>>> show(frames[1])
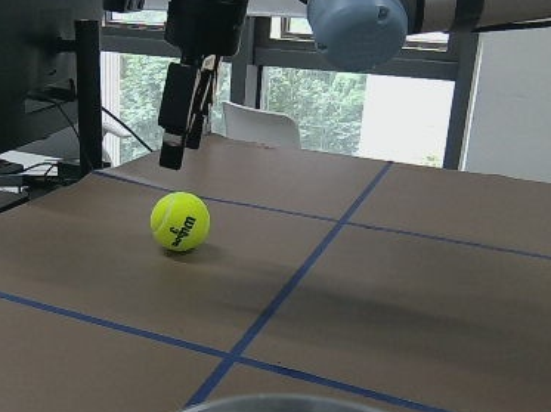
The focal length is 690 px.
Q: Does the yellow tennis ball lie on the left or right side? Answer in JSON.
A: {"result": "left"}
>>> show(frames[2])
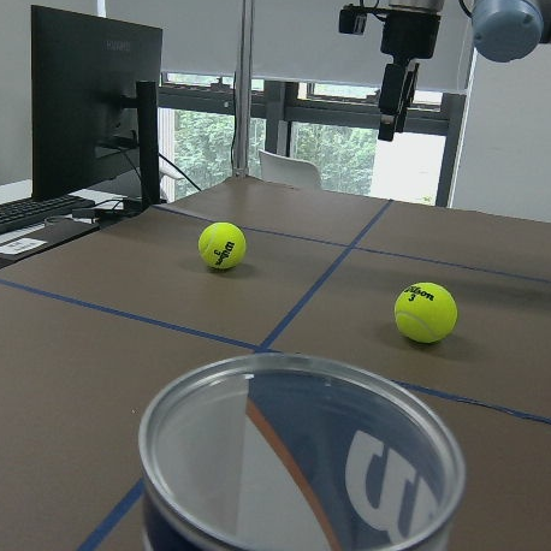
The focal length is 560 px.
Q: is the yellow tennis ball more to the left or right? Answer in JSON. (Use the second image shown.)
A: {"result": "right"}
